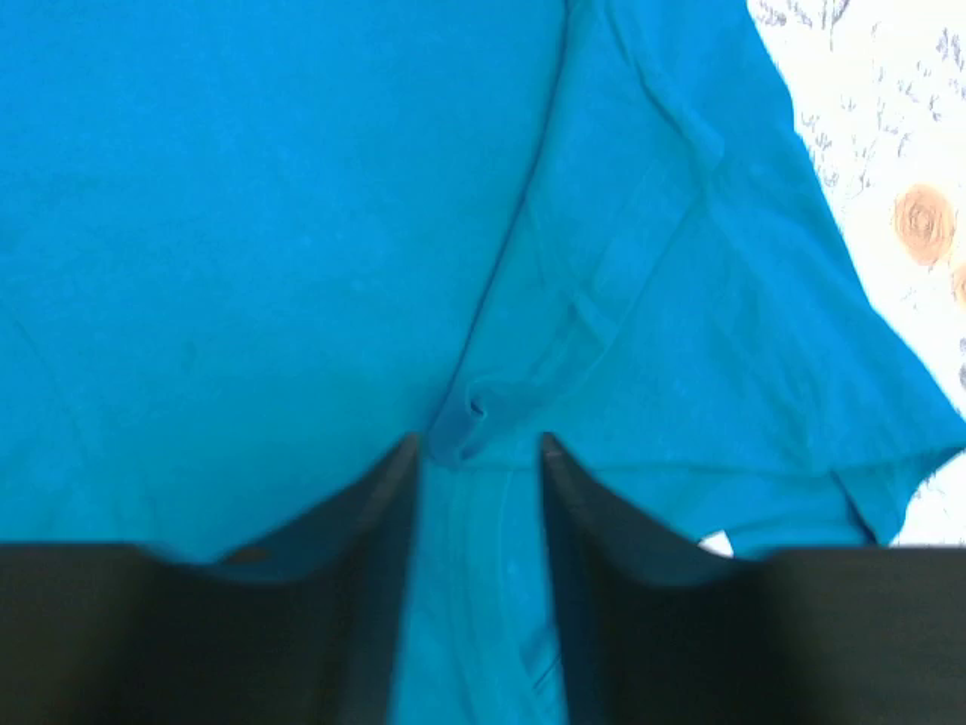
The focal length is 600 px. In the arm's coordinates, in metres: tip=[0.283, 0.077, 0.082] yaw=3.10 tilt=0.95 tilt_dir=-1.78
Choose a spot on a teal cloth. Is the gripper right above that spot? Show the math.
Teal cloth: pixel (307, 233)
Spot straight below the gripper: (437, 433)
Error right in the picture ≈ -0.047 m
Error up in the picture ≈ 0.070 m
Picture right, in the arm's axes = (cos(yaw), sin(yaw)) = (cos(3.10), sin(3.10)) = (-0.999, 0.042)
Picture up, in the arm's axes = (-sin(yaw), cos(yaw)) = (-0.042, -0.999)
Move = error right * picture right + error up * picture up = -0.047 * (-0.999, 0.042) + 0.070 * (-0.042, -0.999) = (0.044, -0.072) m
Target = tip + move = (0.283, 0.077) + (0.044, -0.072) = (0.327, 0.005) m
Length of the move = sqrt(0.044^2 + (-0.072)^2) = 0.084 m
Lined up (within 0.02 m)? 0.084 >= 0.02, so no
